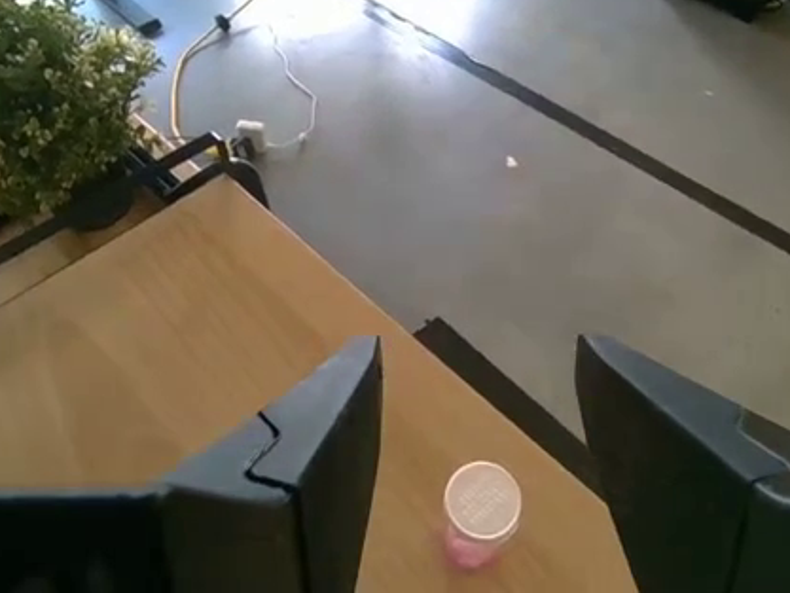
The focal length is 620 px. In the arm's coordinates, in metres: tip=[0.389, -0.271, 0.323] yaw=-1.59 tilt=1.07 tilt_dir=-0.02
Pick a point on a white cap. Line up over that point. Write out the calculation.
White cap: at (484, 489)
Going straight down, the gripper lands at: (455, 591)
Gap right in the image ≈ 0.009 m
Gap up in the image ≈ 0.019 m
Image right, in the arm's axes = (cos(yaw), sin(yaw)) = (cos(-1.59), sin(-1.59)) = (-0.019, -1.000)
Image up, in the arm's axes = (-sin(yaw), cos(yaw)) = (1.000, -0.019)
Move = gap right × image right + gap up × image up = 0.009 × (-0.019, -1.000) + 0.019 × (1.000, -0.019) = (0.019, -0.009) m
Target = tip + move = (0.389, -0.271) + (0.019, -0.009) = (0.408, -0.280) m
Length of the move = √(0.019² + (-0.009)²) = 0.021 m
Already lined up (within 0.02 m)? 0.021 ≥ 0.02, so no
